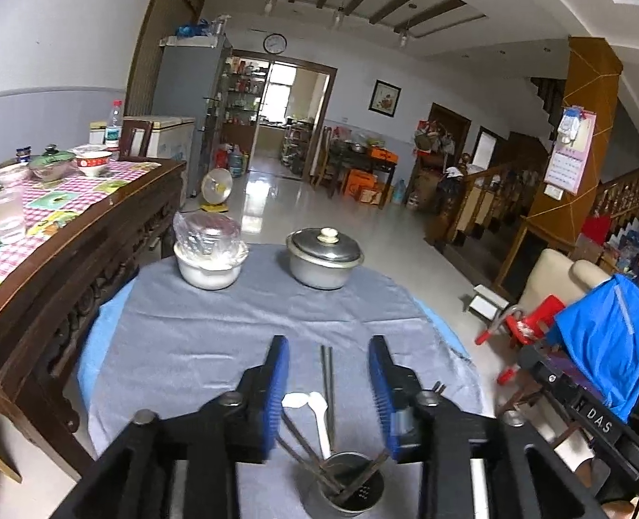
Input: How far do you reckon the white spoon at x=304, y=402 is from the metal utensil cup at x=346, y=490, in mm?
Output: approx. 200 mm
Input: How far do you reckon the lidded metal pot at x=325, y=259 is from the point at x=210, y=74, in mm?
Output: approx. 2663 mm
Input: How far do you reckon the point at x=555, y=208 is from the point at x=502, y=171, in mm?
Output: approx. 1509 mm
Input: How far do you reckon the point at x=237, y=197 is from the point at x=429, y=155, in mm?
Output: approx. 3527 mm
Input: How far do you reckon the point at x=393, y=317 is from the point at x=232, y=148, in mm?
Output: approx. 4074 mm
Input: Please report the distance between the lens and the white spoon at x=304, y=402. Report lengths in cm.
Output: approx. 44.9 cm
